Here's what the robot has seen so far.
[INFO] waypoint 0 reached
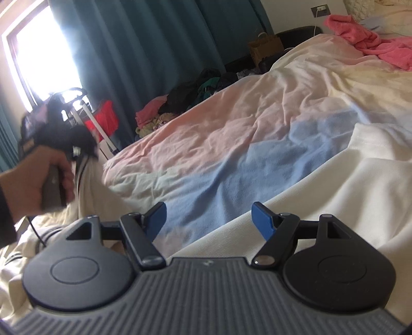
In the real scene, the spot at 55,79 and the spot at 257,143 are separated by 187.8 cm, point to point.
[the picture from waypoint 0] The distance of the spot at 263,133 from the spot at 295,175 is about 14.5 cm.
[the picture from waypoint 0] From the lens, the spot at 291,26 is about 134.0 cm away.
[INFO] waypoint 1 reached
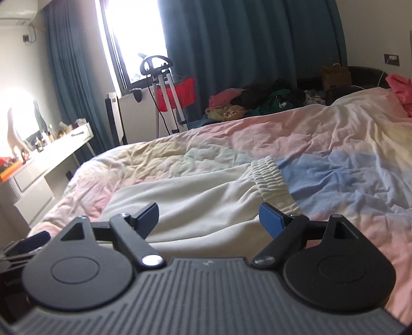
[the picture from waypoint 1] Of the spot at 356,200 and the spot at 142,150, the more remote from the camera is the spot at 142,150.
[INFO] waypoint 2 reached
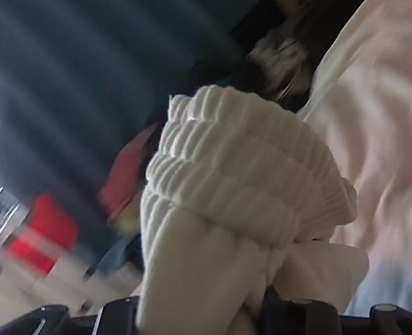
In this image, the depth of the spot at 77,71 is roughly 152.1 cm.
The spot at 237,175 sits 10.1 cm from the camera.
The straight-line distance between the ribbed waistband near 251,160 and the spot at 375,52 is 52.5 cm.
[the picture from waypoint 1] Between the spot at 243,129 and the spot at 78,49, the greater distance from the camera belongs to the spot at 78,49.
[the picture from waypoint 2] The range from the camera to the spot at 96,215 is 161.8 cm.
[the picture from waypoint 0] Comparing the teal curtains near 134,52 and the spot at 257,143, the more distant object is the teal curtains near 134,52.
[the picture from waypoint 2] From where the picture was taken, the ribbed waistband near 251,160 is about 10.1 cm away.
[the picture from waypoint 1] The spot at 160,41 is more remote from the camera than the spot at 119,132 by 33.7 cm.
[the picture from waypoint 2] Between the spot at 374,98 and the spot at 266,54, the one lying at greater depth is the spot at 266,54.
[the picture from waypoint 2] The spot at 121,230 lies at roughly 146.2 cm from the camera.
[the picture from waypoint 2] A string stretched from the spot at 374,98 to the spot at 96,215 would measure 136.4 cm.
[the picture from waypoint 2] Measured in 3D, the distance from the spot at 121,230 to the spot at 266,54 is 86.9 cm.
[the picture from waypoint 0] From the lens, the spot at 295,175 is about 22.7 cm away.
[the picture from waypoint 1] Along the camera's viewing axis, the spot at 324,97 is 135.0 cm out.
